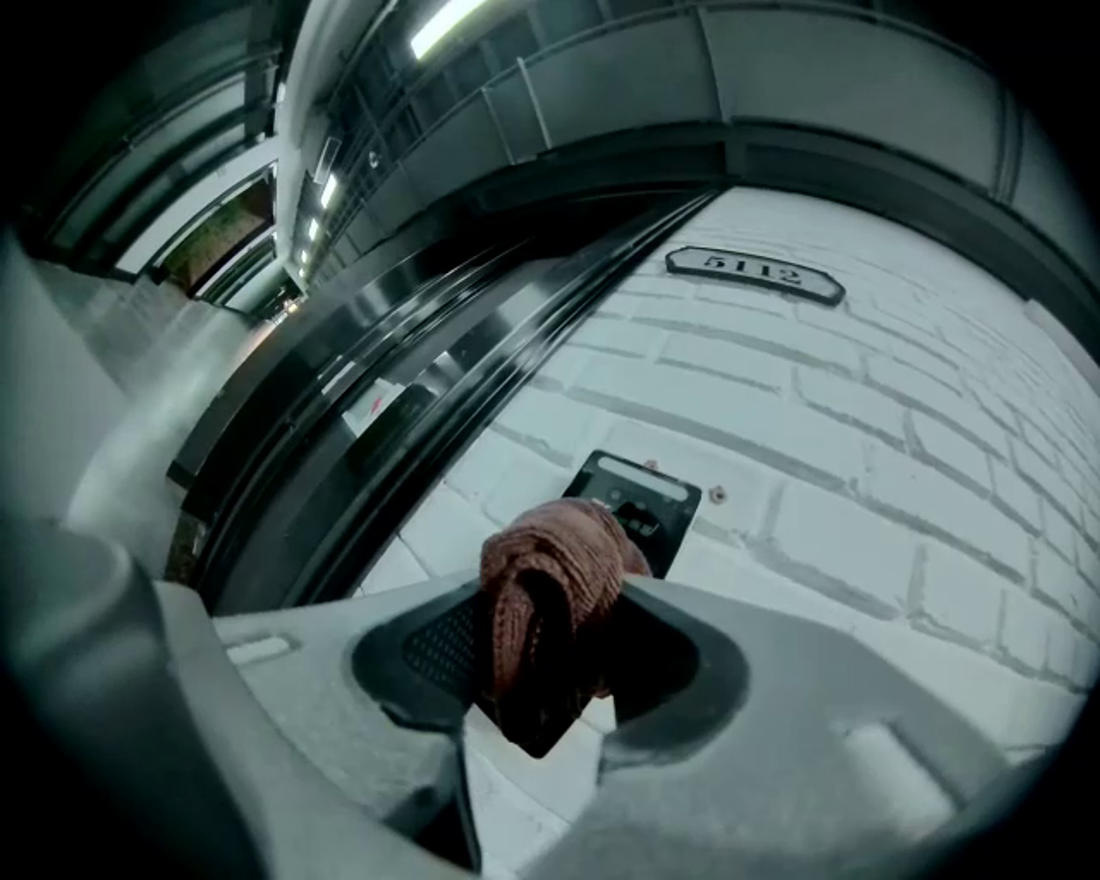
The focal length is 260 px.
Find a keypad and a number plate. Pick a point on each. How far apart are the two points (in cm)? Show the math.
Keypad: pixel (650, 497), depth ≈ 13.6 cm
Number plate: pixel (753, 272), depth ≈ 27.3 cm
Difference across the image ≈ 35.0 cm
Depth difference = 27.3 − 13.6 = 13.7 cm
Straight-line distance = √(difference across the image² + depth difference²) = √(35.0² + 13.7²) = 37.6 cm
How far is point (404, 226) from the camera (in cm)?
219.4
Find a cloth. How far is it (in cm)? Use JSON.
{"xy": [552, 585], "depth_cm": 6.7}
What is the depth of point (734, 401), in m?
0.182
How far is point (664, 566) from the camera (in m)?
0.114
